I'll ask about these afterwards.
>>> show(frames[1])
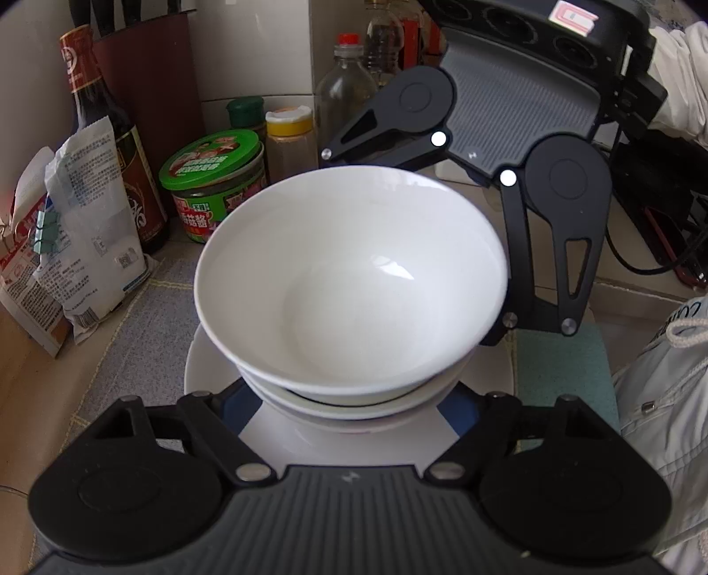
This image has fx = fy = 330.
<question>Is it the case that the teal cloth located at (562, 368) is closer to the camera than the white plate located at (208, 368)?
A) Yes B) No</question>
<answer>B</answer>
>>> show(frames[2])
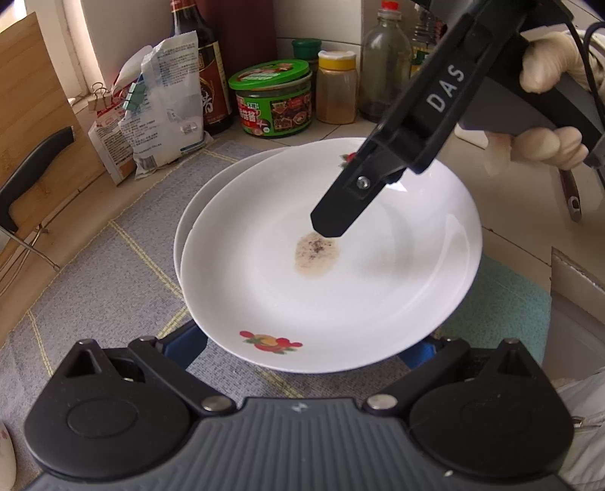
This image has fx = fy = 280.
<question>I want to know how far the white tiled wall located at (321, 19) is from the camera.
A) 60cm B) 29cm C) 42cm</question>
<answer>B</answer>
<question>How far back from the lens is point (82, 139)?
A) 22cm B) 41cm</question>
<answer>A</answer>
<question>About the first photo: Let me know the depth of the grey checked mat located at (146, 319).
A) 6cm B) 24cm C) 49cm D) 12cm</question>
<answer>B</answer>
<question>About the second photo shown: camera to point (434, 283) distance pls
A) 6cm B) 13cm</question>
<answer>B</answer>
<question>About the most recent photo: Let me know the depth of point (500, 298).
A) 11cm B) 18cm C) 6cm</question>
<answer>B</answer>
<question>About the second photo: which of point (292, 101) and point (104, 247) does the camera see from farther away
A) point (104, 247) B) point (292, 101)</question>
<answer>B</answer>
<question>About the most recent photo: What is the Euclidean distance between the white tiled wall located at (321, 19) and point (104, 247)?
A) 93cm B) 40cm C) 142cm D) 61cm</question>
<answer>B</answer>
